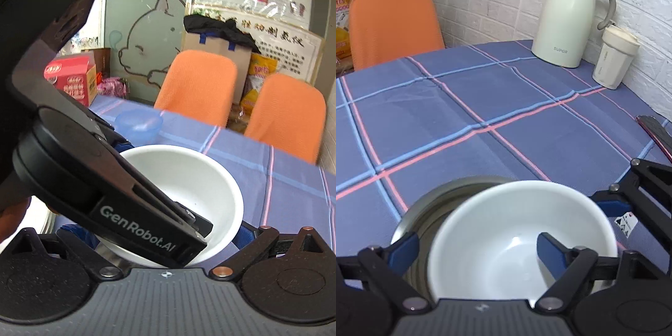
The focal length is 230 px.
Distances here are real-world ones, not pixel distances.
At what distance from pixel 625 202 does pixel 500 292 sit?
10.0 centimetres

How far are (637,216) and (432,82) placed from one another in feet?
1.155

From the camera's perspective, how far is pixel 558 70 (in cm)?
49.2

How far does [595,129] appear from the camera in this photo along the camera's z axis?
1.163ft

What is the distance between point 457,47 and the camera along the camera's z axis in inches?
19.22

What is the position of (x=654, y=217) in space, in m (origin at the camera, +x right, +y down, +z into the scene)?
(0.089, 0.028, 0.113)

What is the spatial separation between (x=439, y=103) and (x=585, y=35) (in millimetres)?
402

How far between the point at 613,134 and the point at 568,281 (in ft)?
1.127

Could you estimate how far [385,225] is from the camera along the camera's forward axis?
0.606 ft

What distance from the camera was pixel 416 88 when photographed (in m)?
0.338

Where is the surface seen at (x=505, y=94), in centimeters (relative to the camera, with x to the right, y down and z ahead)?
(0.4, -12.2, 37.0)

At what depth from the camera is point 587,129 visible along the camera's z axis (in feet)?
1.143

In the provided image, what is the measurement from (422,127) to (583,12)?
447 millimetres

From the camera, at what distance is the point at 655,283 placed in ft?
0.200

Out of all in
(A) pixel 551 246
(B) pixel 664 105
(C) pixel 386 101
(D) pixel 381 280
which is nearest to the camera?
(D) pixel 381 280

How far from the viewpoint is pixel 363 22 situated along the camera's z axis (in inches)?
23.23

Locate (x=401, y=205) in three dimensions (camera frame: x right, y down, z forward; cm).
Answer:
(-9.7, 3.5, 20.2)

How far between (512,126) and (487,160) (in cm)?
7.6

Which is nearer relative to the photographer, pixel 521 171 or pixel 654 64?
pixel 521 171

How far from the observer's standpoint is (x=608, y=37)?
414 mm

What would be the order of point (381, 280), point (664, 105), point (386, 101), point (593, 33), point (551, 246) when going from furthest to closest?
1. point (593, 33)
2. point (664, 105)
3. point (386, 101)
4. point (551, 246)
5. point (381, 280)

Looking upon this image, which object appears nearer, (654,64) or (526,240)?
(526,240)

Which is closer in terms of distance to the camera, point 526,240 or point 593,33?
point 526,240
